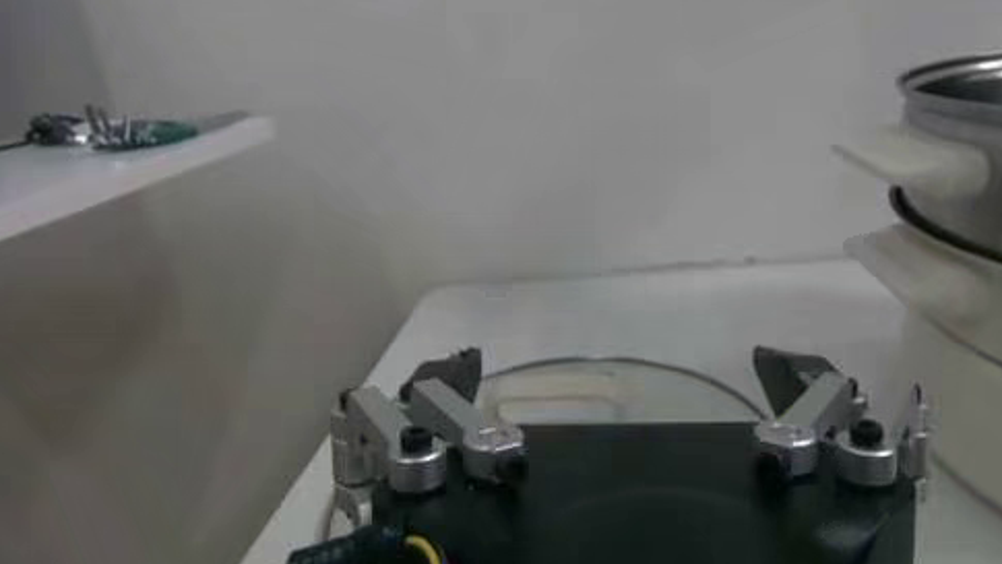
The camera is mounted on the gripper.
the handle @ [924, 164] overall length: 0.075 meters
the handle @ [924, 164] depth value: 0.326 meters
